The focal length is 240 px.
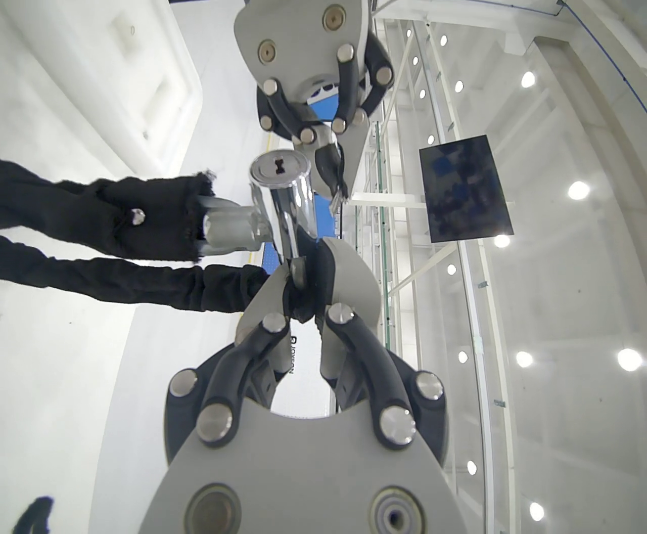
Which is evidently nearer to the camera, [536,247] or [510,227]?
[510,227]

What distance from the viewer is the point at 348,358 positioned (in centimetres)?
8.1

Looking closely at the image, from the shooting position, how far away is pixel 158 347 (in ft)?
4.340

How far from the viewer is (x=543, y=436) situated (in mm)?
2915

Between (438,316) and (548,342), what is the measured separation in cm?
150.3

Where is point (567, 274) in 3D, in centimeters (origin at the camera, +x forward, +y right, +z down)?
(313.1, 328.1, 21.0)

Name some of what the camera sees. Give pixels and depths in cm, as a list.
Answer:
- lock [289, 210]: 8.4 cm
- keyhole [278, 165]: 8.2 cm

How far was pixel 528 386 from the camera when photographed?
3.135m

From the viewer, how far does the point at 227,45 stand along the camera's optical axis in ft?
6.702

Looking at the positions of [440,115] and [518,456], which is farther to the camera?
[440,115]

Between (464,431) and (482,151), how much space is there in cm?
393.2

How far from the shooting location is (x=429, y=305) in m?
4.397

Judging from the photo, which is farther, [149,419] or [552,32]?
[552,32]

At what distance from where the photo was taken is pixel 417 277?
4667 millimetres

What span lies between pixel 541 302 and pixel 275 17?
4.453m

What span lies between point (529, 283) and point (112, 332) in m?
4.474

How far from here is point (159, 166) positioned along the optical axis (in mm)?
352

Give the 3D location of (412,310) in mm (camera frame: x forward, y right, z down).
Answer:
(4846, 1780, 1028)
